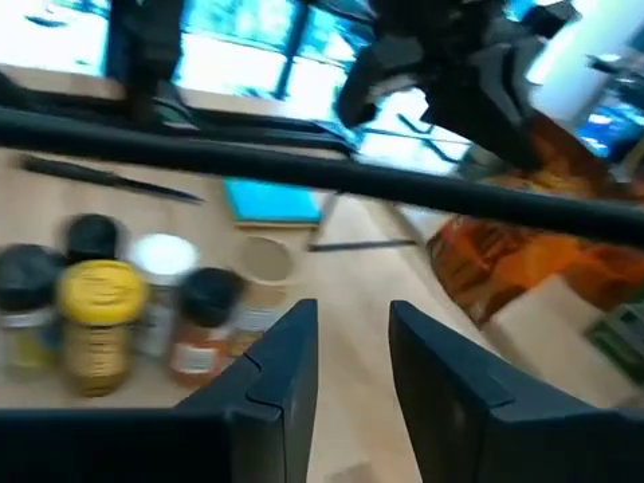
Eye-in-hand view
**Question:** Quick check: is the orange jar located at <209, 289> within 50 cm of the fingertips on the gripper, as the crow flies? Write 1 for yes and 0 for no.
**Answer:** 1

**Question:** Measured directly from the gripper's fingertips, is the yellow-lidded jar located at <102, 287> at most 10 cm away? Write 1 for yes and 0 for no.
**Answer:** 0

